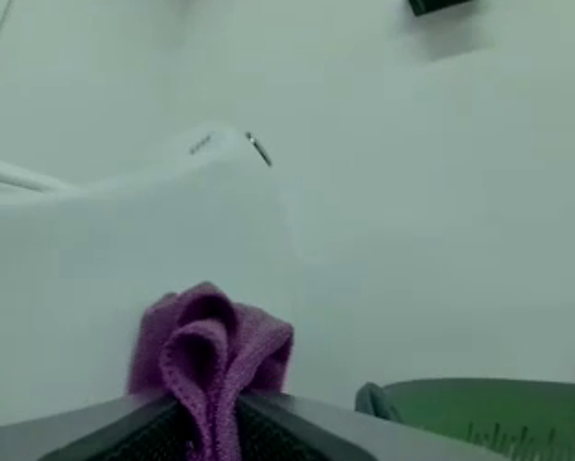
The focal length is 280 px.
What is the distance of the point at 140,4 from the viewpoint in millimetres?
1064

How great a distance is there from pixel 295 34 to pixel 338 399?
3.058ft

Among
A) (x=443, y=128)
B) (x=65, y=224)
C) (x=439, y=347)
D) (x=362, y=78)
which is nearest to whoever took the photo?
(x=65, y=224)

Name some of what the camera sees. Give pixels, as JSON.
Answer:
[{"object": "purple cloth", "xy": [209, 423]}]

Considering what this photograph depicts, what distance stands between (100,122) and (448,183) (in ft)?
3.640

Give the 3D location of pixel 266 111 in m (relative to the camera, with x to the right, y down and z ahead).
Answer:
(-0.049, -0.335, 0.760)

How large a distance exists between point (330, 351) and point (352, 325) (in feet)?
0.213

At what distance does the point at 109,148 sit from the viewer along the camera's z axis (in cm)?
90.1

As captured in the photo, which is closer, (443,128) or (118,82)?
(443,128)

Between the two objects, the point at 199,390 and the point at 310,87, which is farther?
the point at 310,87

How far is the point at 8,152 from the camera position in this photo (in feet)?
1.923

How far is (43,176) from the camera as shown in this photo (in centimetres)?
68.2

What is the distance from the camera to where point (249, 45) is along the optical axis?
87.3 cm

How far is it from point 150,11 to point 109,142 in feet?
2.694

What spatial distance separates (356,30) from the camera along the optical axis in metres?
0.641

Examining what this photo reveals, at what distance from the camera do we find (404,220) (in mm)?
503

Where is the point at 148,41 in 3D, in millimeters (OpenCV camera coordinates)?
(-612, -935, 1089)

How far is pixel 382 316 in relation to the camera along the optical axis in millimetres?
482
